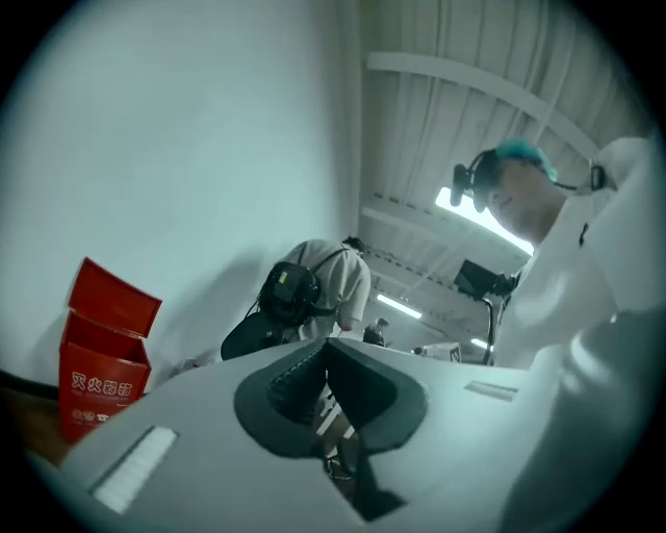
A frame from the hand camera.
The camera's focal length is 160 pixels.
[request] Measure how far the spot at pixel [429, 153] and the spot at pixel [393, 128] are from each other. In centimetres, please.
[reply] 38.1 cm
[request] depth from camera for the spot at pixel [387, 210]
In centimetres, please.
[reply] 180.3 cm
[request] Can you measure the spot at pixel [305, 287] to the spot at pixel [429, 229]? In centimetres, please.
[reply] 164.9 cm
[request] Camera-to-spot at pixel [429, 229] range? In centimetres, please.
[reply] 161.5 cm
[request] For this image, is the camera closer to the spot at pixel [429, 153] or not, when compared with the spot at pixel [358, 274]? Yes or no?
[reply] No
[request] Who's farther from the camera here, the spot at pixel [393, 128] or the spot at pixel [438, 218]?
[reply] The spot at pixel [438, 218]
